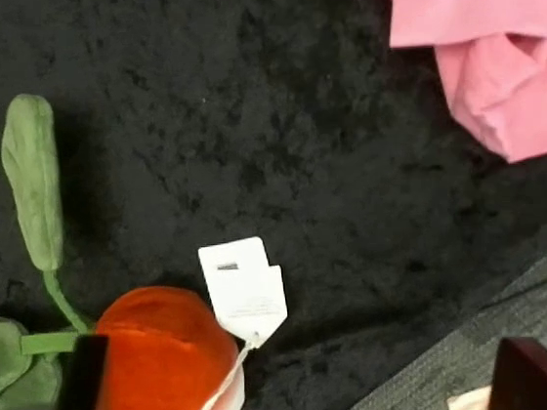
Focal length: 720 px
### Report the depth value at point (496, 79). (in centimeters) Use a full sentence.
The z-distance from the camera to point (496, 79) is 30.9 centimeters.

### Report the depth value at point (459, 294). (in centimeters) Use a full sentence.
The z-distance from the camera to point (459, 294) is 36.3 centimeters.

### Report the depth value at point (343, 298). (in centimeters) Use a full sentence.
The z-distance from the camera to point (343, 298) is 36.8 centimeters.

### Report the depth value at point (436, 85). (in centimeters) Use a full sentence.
The z-distance from the camera to point (436, 85) is 33.8 centimeters.

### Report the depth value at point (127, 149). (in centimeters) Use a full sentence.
The z-distance from the camera to point (127, 149) is 35.4 centimeters.

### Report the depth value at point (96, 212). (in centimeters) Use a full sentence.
The z-distance from the camera to point (96, 212) is 36.4 centimeters.

